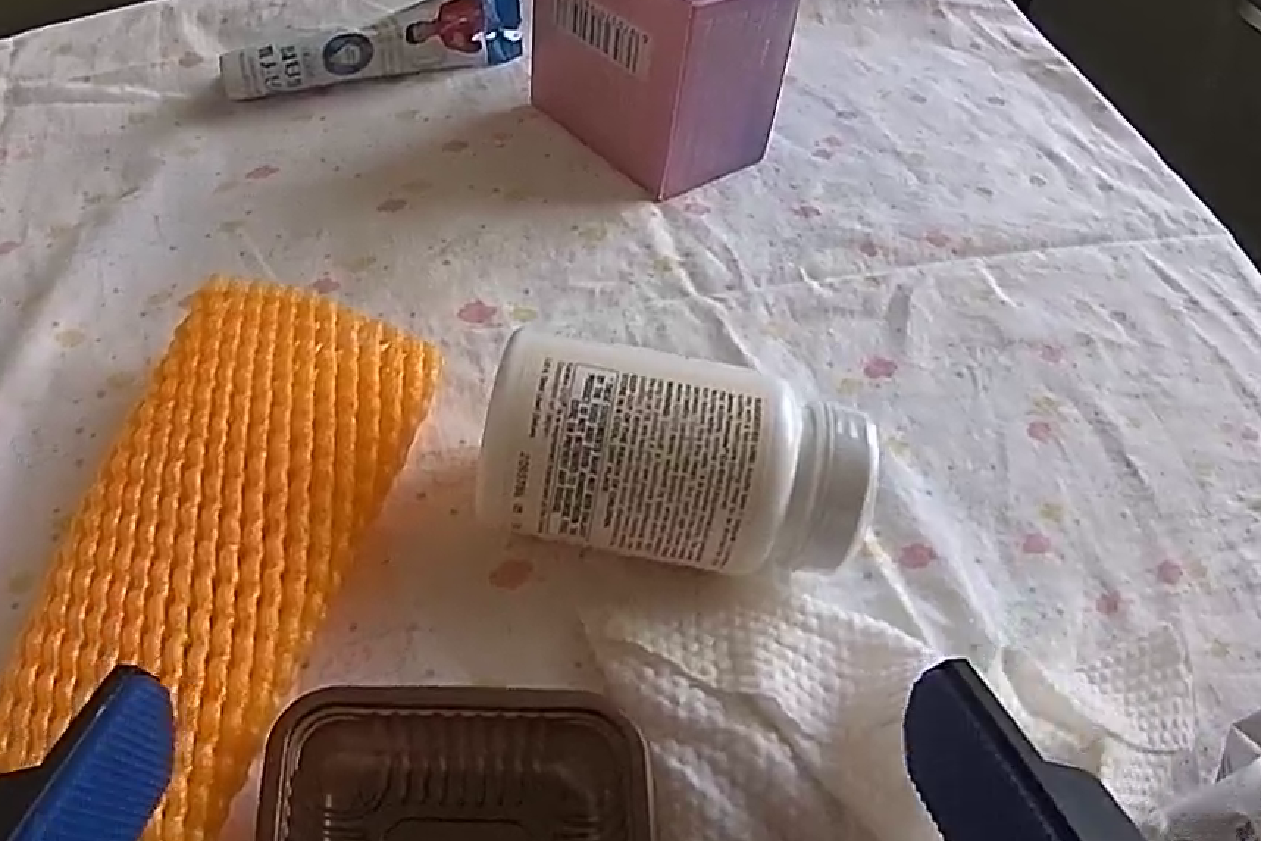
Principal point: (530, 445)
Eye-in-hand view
Prompt: Provide the 3D position vector of the toothpaste tube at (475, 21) in the camera's frame, axes x right, y down, z forward, in mm.
Response: -21, -166, 340

Prompt: What translation vector, in mm, points from the camera to the white pill bottle? Axes: x right, y down, z forward.
Response: 17, 3, 183

